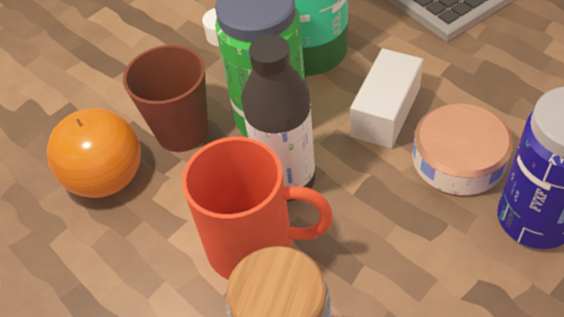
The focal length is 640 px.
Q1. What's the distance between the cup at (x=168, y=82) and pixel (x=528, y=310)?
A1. 38.3 centimetres or so.

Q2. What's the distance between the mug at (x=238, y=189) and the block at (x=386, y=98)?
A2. 16.2 centimetres or so.

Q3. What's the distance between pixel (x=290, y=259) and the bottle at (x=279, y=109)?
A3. 12.4 centimetres or so.

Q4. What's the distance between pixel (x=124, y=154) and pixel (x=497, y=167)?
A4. 32.2 centimetres or so.

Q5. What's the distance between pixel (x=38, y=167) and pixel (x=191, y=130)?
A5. 16.1 centimetres or so.

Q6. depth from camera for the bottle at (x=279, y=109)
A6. About 49.2 centimetres.

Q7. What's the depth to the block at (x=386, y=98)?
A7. I'd say 59.3 centimetres.

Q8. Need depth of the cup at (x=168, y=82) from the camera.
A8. Its depth is about 63.0 centimetres.

